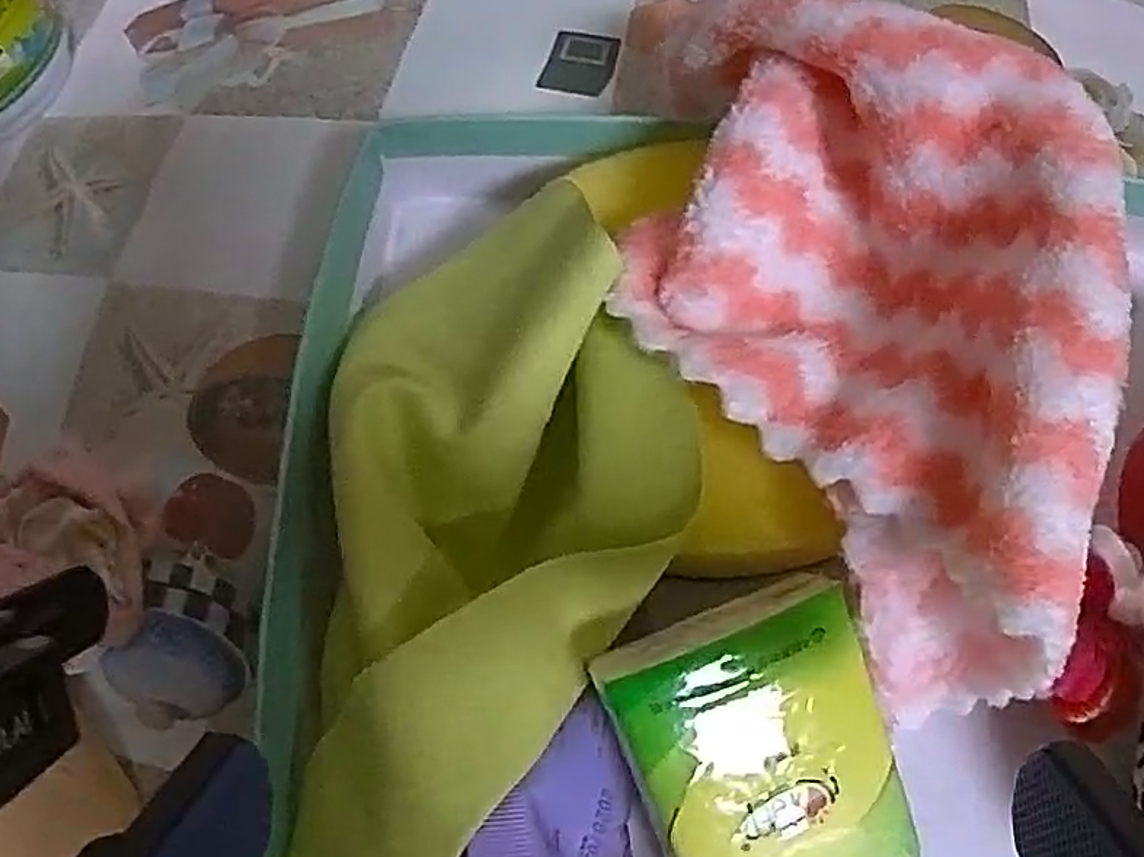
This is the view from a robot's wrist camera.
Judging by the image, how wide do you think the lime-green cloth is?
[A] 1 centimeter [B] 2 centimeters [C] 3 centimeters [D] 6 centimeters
D
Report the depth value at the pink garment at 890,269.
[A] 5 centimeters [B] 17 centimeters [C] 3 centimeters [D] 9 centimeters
B
